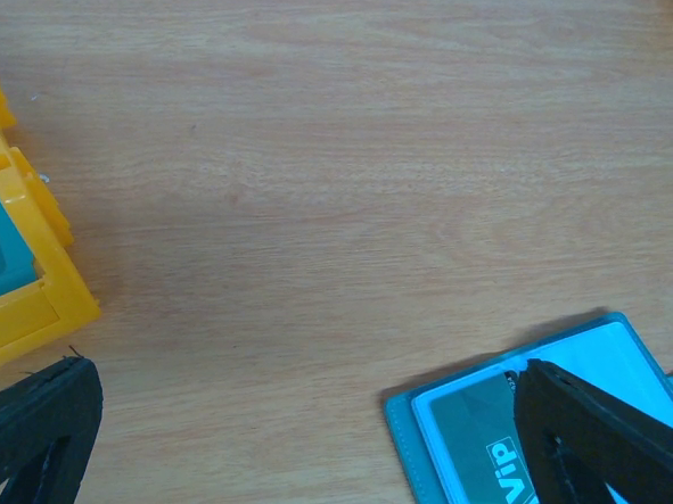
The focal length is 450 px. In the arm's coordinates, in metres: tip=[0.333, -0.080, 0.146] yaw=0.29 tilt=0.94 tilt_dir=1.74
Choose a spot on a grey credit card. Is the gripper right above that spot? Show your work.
Grey credit card: at (474, 415)
Where the gripper would land: (264, 424)
Offset right in the image ≈ 0.104 m
Offset up in the image ≈ 0.005 m
Image right, in the arm's axes = (cos(yaw), sin(yaw)) = (cos(0.29), sin(0.29)) = (0.958, 0.286)
Image up, in the arm's axes = (-sin(yaw), cos(yaw)) = (-0.286, 0.958)
Move = offset right × image right + offset up × image up = 0.104 × (0.958, 0.286) + 0.005 × (-0.286, 0.958) = (0.098, 0.035) m
Target = tip + move = (0.333, -0.080) + (0.098, 0.035) = (0.431, -0.045) m
Length of the move = √(0.098² + 0.035²) = 0.104 m
Lined up (within 0.02 m)? 0.104 ≥ 0.02, so no
